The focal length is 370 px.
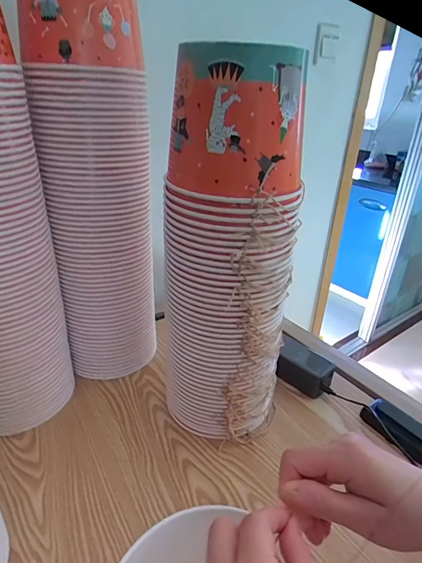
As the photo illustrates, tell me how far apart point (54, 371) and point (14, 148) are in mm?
304

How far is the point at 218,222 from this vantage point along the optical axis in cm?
38.2

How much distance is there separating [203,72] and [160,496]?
0.468 m

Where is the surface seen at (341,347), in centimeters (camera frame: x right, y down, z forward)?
(69.4, 35.0, 196.5)

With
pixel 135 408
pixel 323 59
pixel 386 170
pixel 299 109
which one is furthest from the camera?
pixel 386 170

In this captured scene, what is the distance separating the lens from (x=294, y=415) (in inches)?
22.66

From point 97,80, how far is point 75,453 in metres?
0.478

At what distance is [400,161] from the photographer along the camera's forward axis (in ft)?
7.254

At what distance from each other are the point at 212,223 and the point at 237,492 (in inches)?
13.09

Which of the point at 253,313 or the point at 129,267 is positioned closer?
the point at 253,313

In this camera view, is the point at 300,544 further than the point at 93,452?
No

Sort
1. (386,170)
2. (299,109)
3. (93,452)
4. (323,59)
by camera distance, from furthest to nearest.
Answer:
(386,170) → (323,59) → (93,452) → (299,109)

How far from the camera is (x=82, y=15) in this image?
417 mm

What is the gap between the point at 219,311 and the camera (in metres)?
0.455

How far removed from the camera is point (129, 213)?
0.526 meters

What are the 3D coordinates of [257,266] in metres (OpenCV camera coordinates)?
(0.051, -0.016, 0.399)

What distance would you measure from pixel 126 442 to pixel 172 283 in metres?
0.235

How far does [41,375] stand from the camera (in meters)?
0.522

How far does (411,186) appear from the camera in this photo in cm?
177.1

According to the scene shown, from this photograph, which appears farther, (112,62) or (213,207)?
(112,62)

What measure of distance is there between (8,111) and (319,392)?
0.577m

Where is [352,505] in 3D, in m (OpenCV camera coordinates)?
(0.089, 0.140, 0.231)

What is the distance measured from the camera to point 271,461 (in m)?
0.496
